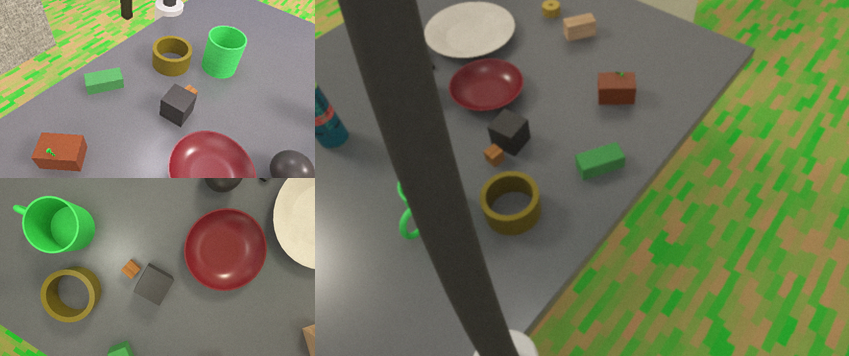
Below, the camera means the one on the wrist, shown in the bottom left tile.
Input: For my depth test, please say which of pixel (202,336) and the cube at (154,284) is the farther object.
Output: Pixel (202,336).
Input: How far does pixel (202,336) sit from the cube at (154,284)?
Output: ~15.9 centimeters.
Input: Guess how far the bowl at (225,249) is from the lens.
Output: ~43.5 centimeters.
Input: Pixel (293,272) — depth?
Output: ~44.4 centimeters.
Input: distance camera the mug at (56,225)
Output: ~42.9 centimeters.
